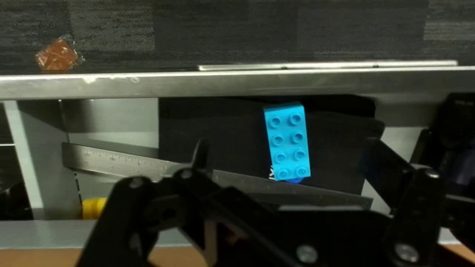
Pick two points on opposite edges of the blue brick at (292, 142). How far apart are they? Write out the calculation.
Real size ~ 3.6 cm
Edges: (269, 146), (307, 141)
Size in pixels = sqrt((307 - 269)**2 + (146 - 141)**2) = 38 px
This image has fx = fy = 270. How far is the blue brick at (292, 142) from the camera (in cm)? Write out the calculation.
Distance from the camera = focal length * real size / size in pixels = 270 * 3.6 / 38 = 25.6 cm
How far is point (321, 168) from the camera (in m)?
0.269
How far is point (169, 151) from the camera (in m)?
0.276
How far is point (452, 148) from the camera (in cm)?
25.4
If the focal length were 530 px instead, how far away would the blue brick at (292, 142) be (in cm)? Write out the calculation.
Distance from the camera = focal length * real size / size in pixels = 530 * 3.6 / 38 = 50.2 cm
